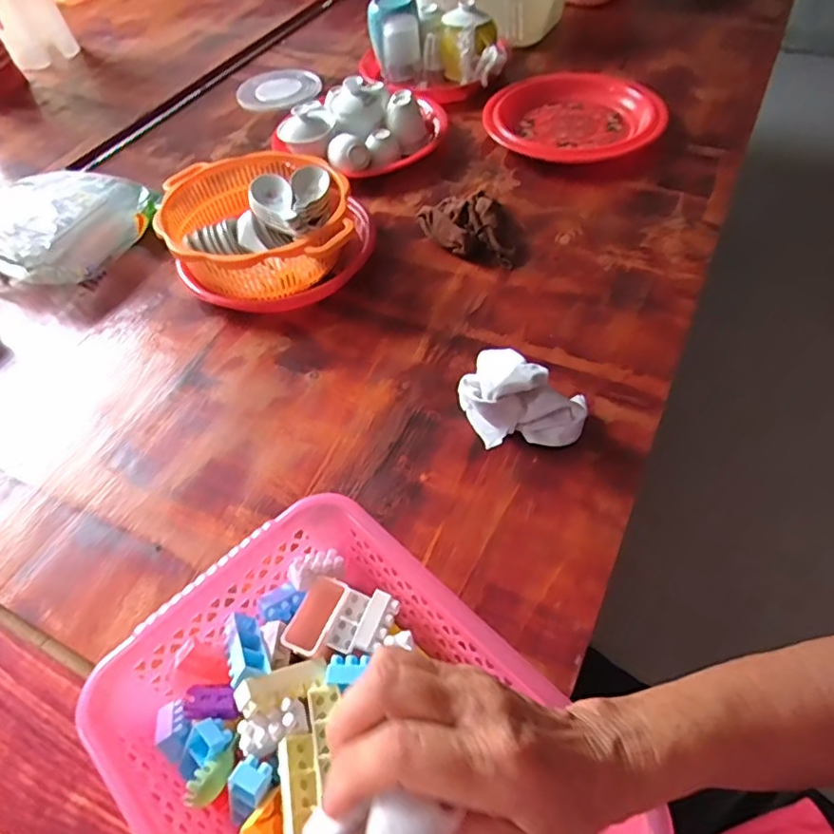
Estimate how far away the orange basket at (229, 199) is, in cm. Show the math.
Endpoints: (153, 228), (357, 229)
Real size ≈ 24.5 cm
Size in the image = √((357 − 153)² + (229 − 228)²) = 204 px
Focal length ≈ 600 px
Depth = focal length × real size ÷ size in the image = 600 × 24.5 ÷ 204 = 72.1 cm
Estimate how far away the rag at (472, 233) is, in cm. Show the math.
Endpoints: (417, 223), (507, 223)
Real size ≈ 10.9 cm
Size in the image = 507 − 417 = 90 px
Depth = focal length × real size ÷ size in the image = 600 × 10.9 ÷ 90 = 72.7 cm
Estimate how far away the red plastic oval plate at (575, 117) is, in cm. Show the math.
Endpoints: (482, 117), (669, 117)
Real size ≈ 27.0 cm
Size in the image = 669 − 482 = 187 px
Depth = focal length × real size ÷ size in the image = 600 × 27.0 ÷ 187 = 86.6 cm
